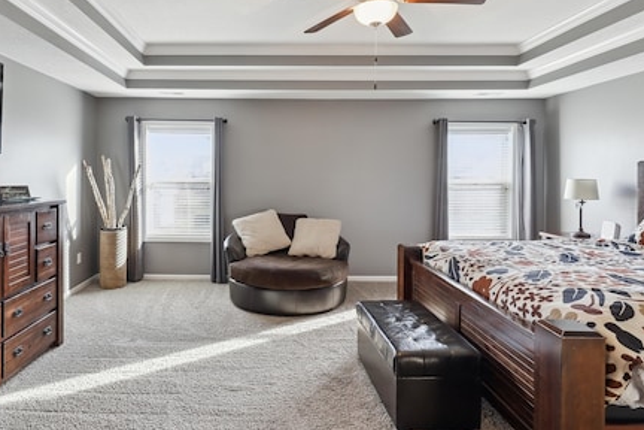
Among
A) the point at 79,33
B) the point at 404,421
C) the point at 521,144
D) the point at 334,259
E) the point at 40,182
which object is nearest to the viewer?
the point at 404,421

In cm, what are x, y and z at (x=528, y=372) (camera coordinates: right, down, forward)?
(98, 75, 224)

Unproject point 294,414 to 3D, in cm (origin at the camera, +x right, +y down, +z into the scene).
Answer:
(-18, 114, 250)

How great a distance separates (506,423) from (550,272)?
88cm

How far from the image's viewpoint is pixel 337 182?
5.42m

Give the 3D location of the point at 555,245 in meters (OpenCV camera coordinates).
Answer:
(1.85, 0.22, 3.67)

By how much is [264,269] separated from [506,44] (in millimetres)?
3535

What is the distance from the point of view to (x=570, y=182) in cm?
462

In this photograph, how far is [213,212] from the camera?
5.06 m

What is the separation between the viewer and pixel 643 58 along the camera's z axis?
390 cm

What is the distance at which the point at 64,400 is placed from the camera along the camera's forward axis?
96.6 inches

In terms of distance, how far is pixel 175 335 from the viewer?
11.5ft

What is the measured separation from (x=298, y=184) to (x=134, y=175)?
207 cm

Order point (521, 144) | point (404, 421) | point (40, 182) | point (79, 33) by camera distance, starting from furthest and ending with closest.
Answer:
1. point (521, 144)
2. point (40, 182)
3. point (79, 33)
4. point (404, 421)

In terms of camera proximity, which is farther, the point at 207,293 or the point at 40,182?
the point at 207,293

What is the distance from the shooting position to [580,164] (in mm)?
5215

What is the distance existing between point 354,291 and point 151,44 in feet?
12.0

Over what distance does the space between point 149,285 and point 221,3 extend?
11.0 ft

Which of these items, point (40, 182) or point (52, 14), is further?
point (40, 182)

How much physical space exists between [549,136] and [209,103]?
441 centimetres

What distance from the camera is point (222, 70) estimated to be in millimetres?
4526

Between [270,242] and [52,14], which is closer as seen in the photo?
[52,14]

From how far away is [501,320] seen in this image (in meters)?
2.42
